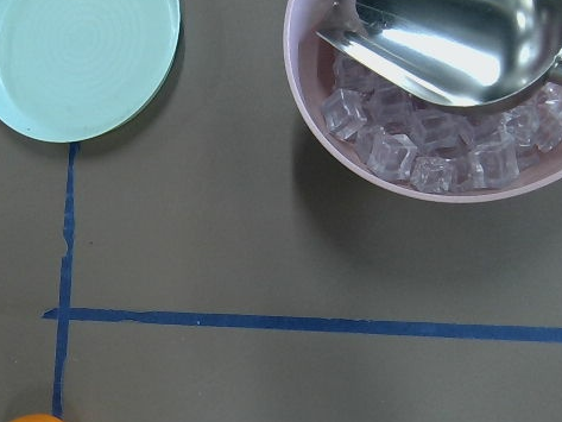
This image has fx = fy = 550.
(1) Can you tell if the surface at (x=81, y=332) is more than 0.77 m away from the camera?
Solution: no
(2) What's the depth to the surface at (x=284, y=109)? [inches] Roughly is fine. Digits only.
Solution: 17
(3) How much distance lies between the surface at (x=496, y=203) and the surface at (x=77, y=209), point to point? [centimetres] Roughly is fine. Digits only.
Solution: 32
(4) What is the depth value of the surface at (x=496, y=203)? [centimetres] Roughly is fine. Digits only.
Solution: 40
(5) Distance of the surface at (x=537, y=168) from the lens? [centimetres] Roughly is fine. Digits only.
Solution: 34
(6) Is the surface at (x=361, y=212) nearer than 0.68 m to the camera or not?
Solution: yes
